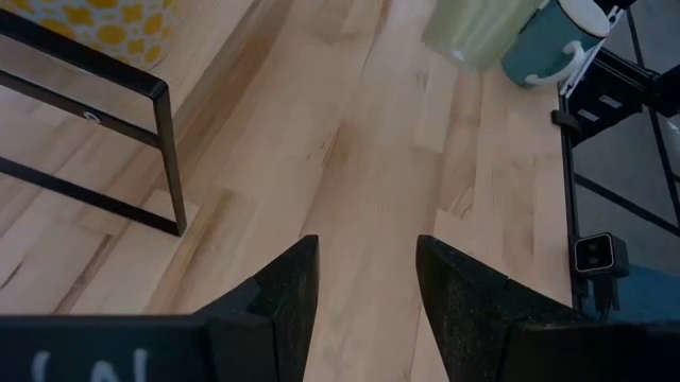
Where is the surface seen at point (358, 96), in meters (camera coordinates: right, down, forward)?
(0.020, -0.124, 0.433)

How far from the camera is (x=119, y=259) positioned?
0.27 m

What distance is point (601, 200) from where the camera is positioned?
2.03 metres

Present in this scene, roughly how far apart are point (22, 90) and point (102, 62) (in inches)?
2.60

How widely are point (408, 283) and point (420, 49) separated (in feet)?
1.17

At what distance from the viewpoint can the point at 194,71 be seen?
0.19 m

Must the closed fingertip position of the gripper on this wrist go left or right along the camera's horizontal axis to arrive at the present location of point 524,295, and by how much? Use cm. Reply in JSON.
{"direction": "right", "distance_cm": 2.6}

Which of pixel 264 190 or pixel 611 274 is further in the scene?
pixel 611 274

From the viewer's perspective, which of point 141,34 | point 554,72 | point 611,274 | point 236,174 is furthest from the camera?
point 554,72

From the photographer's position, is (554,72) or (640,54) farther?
(640,54)

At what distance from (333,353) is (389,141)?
245 millimetres

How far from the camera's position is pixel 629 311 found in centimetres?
39.3

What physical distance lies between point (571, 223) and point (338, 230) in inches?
13.31

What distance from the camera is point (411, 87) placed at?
0.47 m

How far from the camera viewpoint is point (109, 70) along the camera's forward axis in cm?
14.2

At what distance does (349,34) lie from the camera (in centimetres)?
47.6

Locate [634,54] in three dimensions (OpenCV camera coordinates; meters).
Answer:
(2.321, -1.111, 2.703)

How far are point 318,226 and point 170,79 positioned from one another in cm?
19.6

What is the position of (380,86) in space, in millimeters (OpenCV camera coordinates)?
(51, -143, 455)

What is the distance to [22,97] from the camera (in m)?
0.30

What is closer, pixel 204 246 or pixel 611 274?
pixel 204 246

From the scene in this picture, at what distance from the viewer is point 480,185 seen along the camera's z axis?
0.44 meters

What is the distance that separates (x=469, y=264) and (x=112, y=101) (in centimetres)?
17.1

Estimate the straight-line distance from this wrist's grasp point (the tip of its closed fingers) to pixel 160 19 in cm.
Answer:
17.4

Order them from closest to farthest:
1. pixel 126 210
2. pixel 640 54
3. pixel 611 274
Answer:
1. pixel 126 210
2. pixel 611 274
3. pixel 640 54

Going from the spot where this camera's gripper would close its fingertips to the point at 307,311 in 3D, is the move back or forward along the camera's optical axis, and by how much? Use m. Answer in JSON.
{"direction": "back", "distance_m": 0.024}

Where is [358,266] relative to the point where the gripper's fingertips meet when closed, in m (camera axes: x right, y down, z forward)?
(0.006, 0.053, 0.230)
